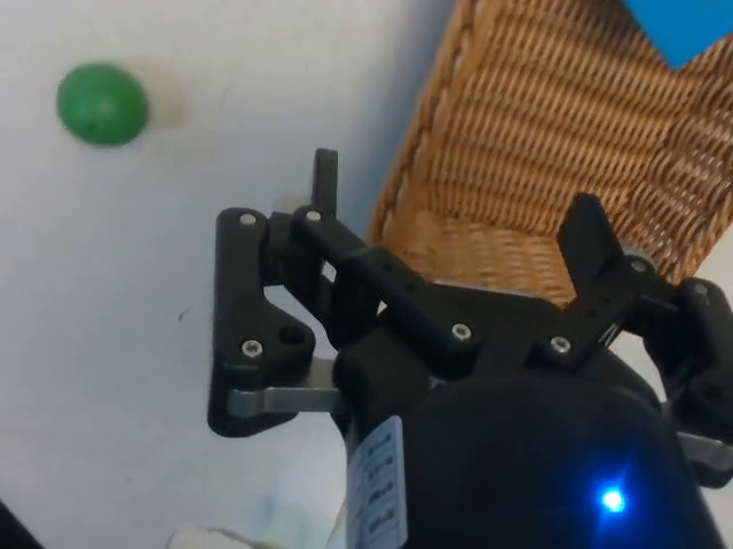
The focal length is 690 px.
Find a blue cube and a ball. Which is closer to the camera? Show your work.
Blue cube: pixel (686, 29), depth ~ 30.3 cm
Ball: pixel (103, 103), depth ~ 34.6 cm
Comparison: 30.3 < 34.6
Closer: blue cube
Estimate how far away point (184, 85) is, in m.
0.383
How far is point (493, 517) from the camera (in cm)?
10.0
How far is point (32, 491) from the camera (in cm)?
62.1
